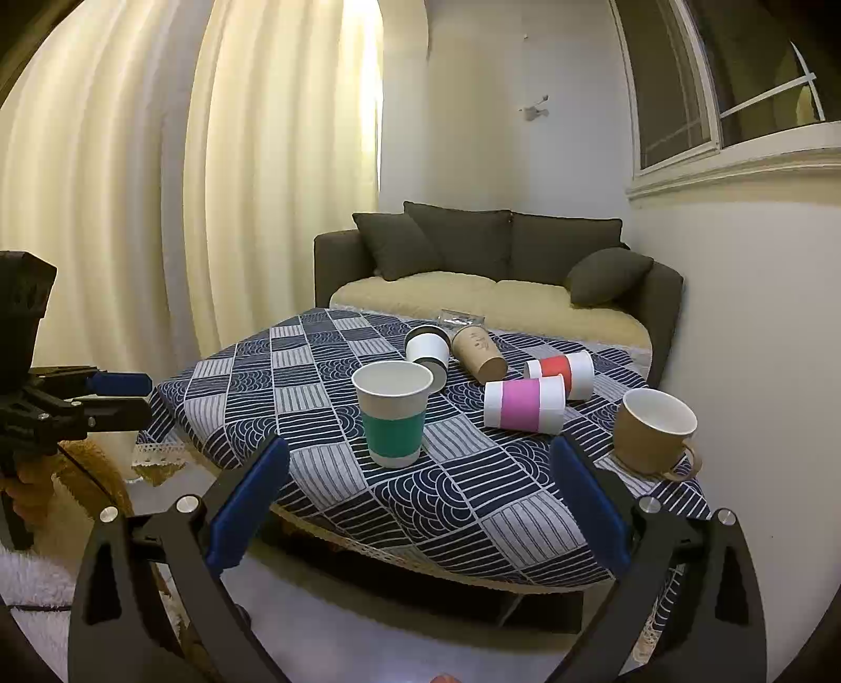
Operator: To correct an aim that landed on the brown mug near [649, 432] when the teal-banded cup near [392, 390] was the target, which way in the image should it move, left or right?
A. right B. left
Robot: B
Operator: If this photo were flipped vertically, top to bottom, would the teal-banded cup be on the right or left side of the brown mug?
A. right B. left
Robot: B
